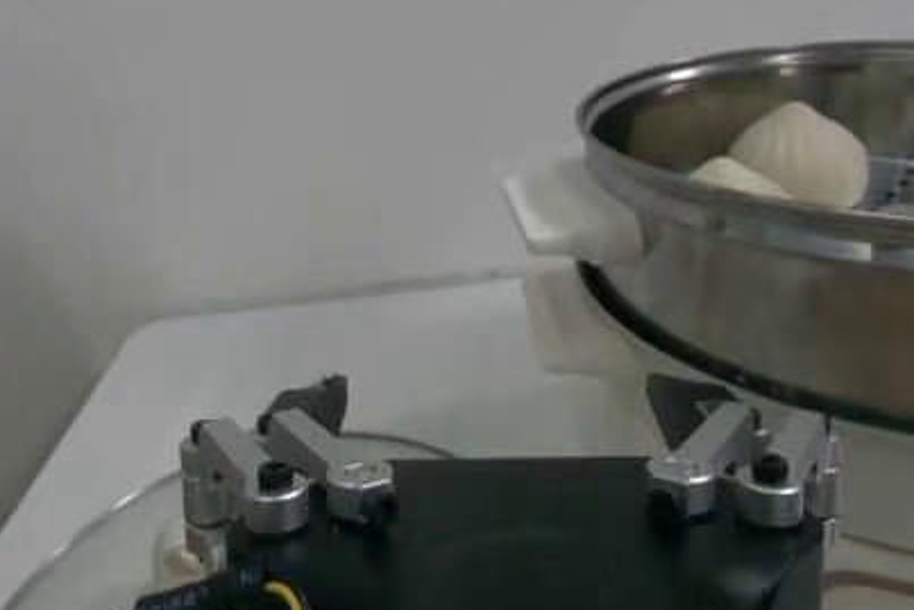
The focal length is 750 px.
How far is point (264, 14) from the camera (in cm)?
60.0
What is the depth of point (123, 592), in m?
0.39
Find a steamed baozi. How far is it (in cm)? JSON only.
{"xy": [799, 146], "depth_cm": 40.1}
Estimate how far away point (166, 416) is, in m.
0.53
